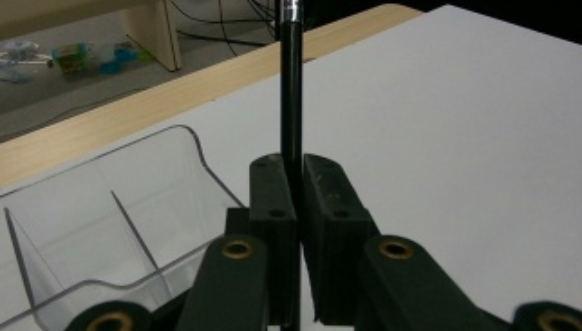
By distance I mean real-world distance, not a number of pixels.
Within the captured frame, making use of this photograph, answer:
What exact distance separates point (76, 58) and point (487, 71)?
6.082 feet

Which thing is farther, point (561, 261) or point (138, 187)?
point (561, 261)

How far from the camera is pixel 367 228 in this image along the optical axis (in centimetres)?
7.8

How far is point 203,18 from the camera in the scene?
2133 millimetres

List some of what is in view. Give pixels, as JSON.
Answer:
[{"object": "clear divided container", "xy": [56, 243]}]

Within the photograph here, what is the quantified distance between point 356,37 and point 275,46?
0.113 m

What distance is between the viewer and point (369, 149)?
0.338 m

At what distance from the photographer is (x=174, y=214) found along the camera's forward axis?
21.1 cm

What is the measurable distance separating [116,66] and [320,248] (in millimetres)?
1979

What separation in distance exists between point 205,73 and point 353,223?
1.429ft

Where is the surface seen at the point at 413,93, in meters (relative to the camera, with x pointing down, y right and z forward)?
(-0.073, 0.121, 0.404)

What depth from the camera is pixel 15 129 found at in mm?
1427

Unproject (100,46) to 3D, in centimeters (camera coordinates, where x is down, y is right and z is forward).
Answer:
(-61.8, -98.7, 194.4)

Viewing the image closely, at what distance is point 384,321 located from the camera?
6.4cm

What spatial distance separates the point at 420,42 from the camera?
490 mm

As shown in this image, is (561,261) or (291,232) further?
(561,261)

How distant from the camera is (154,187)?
19.4 centimetres
